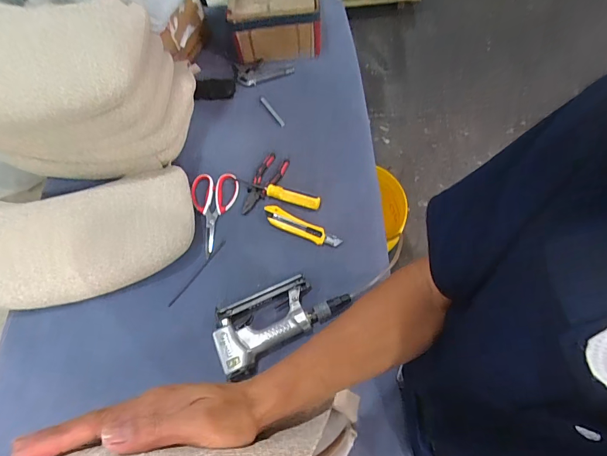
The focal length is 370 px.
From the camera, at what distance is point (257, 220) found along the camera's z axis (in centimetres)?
76.5

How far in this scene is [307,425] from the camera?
33.5 centimetres

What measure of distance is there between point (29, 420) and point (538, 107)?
1.943m

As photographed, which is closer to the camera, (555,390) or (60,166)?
(555,390)

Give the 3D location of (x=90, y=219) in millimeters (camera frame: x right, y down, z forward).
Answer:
(-428, -17, 747)

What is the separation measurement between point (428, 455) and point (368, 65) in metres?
1.618

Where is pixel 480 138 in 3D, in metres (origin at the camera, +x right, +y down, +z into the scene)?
(0.761, -0.387, 1.604)

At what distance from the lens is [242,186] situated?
817 mm

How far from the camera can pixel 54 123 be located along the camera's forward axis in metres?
0.651

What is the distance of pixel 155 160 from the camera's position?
2.625ft

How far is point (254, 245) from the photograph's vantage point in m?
0.756

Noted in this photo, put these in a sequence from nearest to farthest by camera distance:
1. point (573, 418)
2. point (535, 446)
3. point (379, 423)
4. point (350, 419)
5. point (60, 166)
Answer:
point (573, 418)
point (535, 446)
point (350, 419)
point (379, 423)
point (60, 166)

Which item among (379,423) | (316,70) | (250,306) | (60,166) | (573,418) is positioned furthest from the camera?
(316,70)

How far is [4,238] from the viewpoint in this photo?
0.745 meters

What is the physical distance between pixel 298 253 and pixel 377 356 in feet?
1.315

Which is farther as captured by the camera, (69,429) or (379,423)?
(379,423)

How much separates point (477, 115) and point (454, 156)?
0.205 meters

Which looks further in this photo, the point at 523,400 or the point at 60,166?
the point at 60,166

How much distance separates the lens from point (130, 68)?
61.6 cm

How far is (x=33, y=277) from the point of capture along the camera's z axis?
2.335ft

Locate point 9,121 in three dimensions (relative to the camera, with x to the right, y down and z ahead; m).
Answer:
(-0.512, -0.185, 0.646)

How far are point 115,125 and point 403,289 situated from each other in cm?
59.6

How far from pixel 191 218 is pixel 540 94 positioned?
1550 mm
